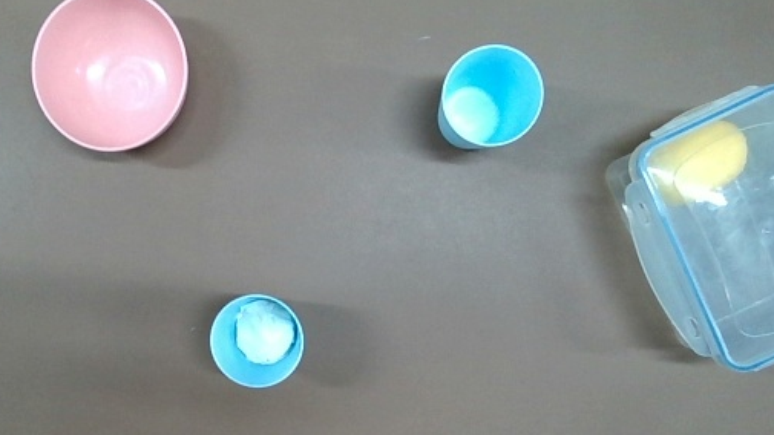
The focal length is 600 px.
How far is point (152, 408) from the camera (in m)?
0.585
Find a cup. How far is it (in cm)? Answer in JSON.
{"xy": [491, 100], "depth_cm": 52.6}
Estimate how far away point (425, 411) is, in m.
0.567
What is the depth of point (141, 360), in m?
0.580
